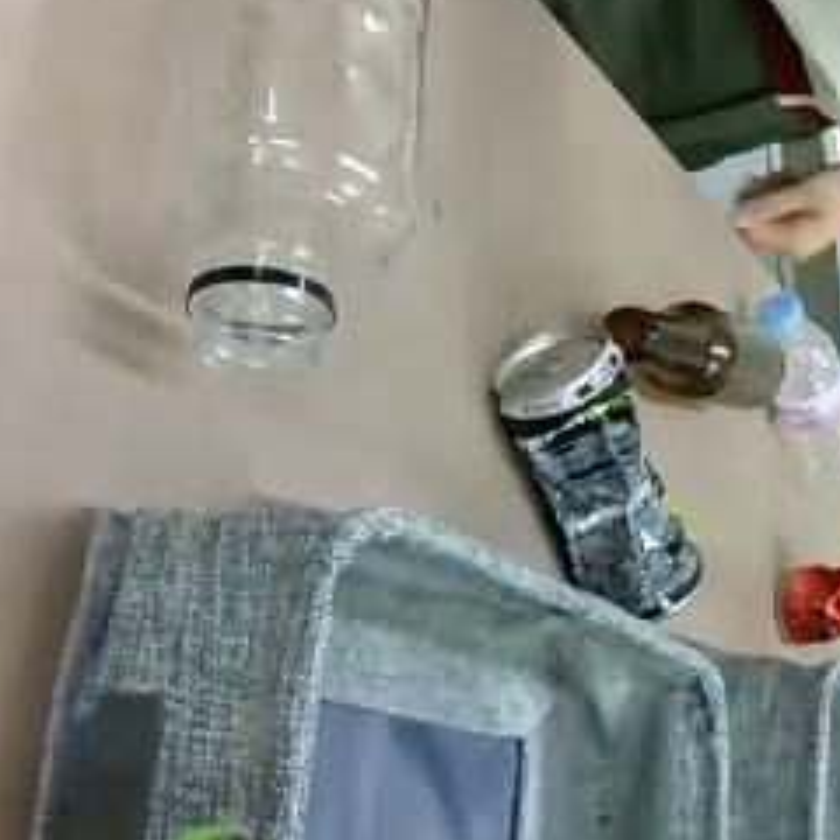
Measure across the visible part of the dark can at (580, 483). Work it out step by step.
True size ~ 4.8 cm
Edge pixels: (540, 499), (644, 458)
Size in pixels = sqrt((644 - 540)**2 + (499 - 458)**2) = 112 px
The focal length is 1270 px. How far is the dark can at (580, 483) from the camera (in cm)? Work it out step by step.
Distance = focal length * true size / size in pixels = 1270 * 4.8 / 112 = 54.4 cm
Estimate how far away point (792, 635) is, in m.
0.842
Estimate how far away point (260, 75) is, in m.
0.335
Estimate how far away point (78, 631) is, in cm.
31.1
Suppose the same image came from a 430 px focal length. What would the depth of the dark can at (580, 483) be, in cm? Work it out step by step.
Distance = focal length * true size / size in pixels = 430 * 4.8 / 112 = 18.4 cm
